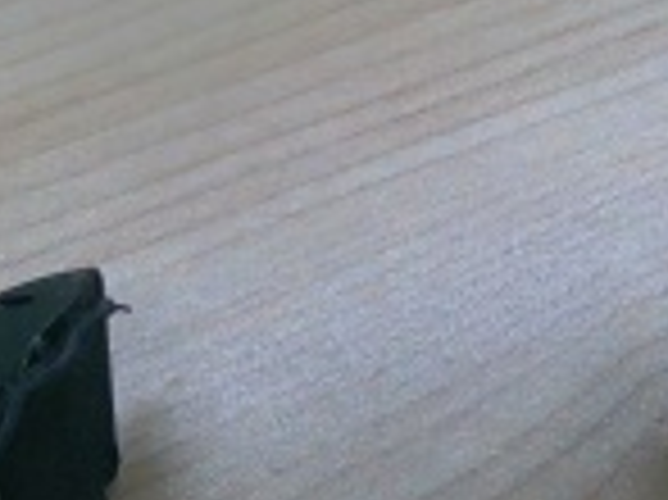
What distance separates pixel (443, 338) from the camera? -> 0.116 meters
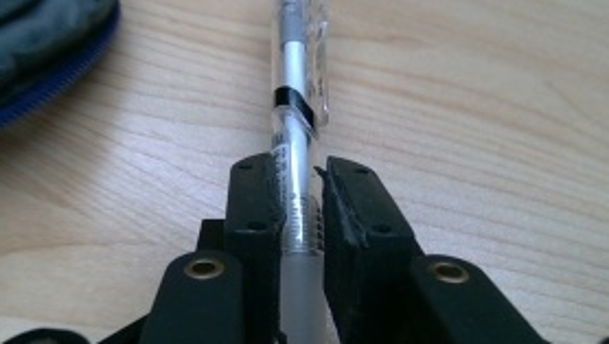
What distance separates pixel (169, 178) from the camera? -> 0.131 meters
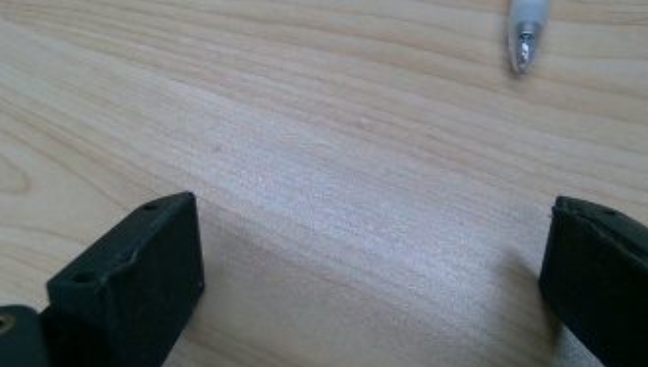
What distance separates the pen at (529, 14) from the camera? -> 0.130 meters
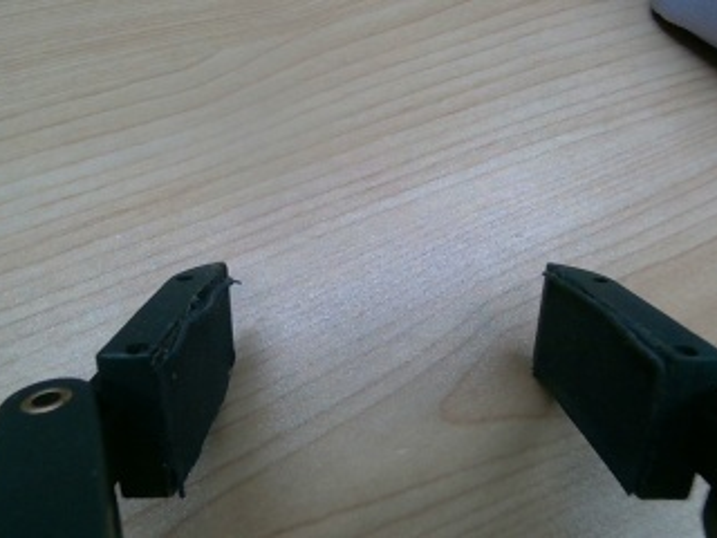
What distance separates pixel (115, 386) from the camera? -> 0.064 meters
